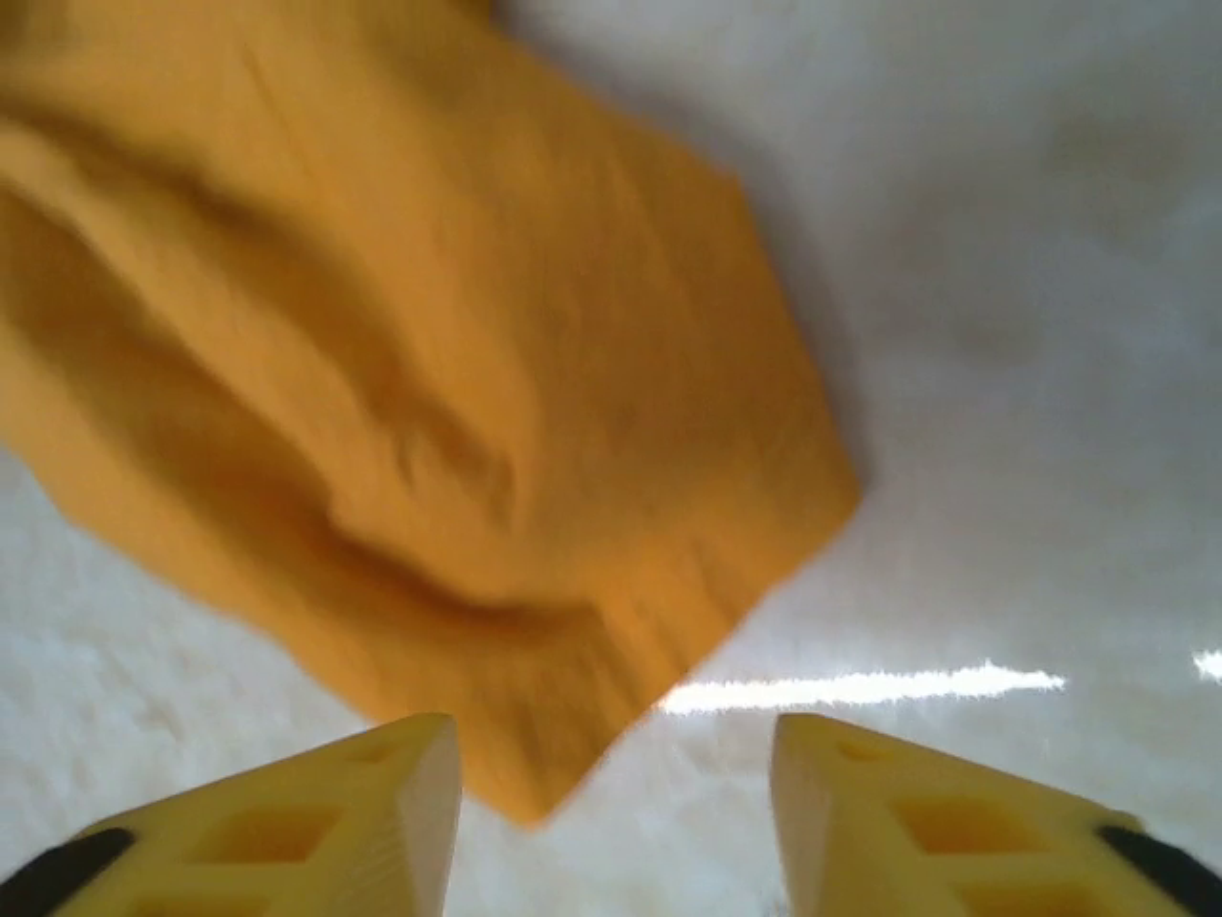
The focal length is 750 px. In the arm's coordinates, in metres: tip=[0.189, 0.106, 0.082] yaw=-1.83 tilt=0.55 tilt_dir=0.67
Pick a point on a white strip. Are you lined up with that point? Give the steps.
White strip: pixel (860, 688)
Going straight down, the gripper lands at: (762, 598)
Offset right in the image: about 0.019 m
Offset up in the image: about -0.019 m
Image right, in the arm's axes = (cos(yaw), sin(yaw)) = (cos(-1.83), sin(-1.83)) = (-0.256, -0.967)
Image up, in the arm's axes = (-sin(yaw), cos(yaw)) = (0.967, -0.256)
Move = offset right * image right + offset up * image up = 0.019 * (-0.256, -0.967) + (-0.019) * (0.967, -0.256) = (-0.023, -0.014) m
New position = tip + move = (0.189, 0.106) + (-0.023, -0.014) = (0.166, 0.092) m
Length of the move = sqrt((-0.023)^2 + (-0.014)^2) = 0.027 m
Lined up (within 0.02 m)? 0.027 >= 0.02, so no
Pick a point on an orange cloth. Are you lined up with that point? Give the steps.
Orange cloth: pixel (396, 344)
Going straight down, the gripper lands at: (762, 598)
Offset right in the image: about -0.072 m
Offset up in the image: about 0.052 m
Image right, in the arm's axes = (cos(yaw), sin(yaw)) = (cos(-1.83), sin(-1.83)) = (-0.256, -0.967)
Image up, in the arm's axes = (-sin(yaw), cos(yaw)) = (0.967, -0.256)
Move = offset right * image right + offset up * image up = -0.072 * (-0.256, -0.967) + 0.052 * (0.967, -0.256) = (0.069, 0.056) m
New position = tip + move = (0.189, 0.106) + (0.069, 0.056) = (0.258, 0.162) m
Length of the move = sqrt(0.069^2 + 0.056^2) = 0.089 m
Lined up (within 0.02 m)? 0.089 >= 0.02, so no
